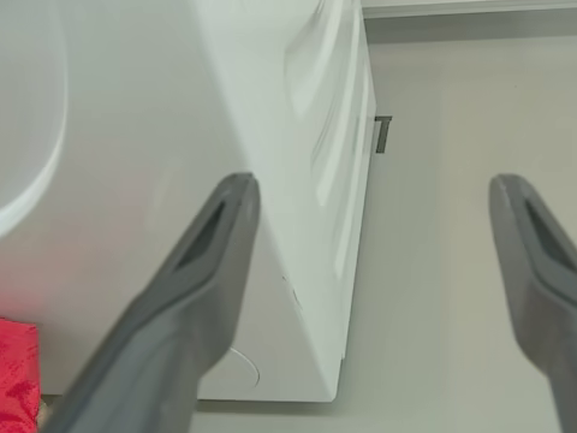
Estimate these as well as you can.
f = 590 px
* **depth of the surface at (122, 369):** 7.5 centimeters
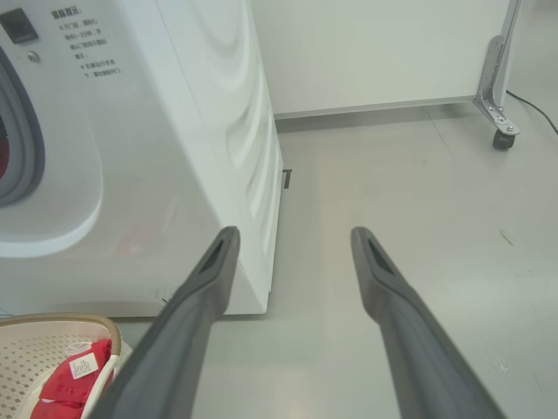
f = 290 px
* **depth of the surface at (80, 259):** 39.6 centimeters
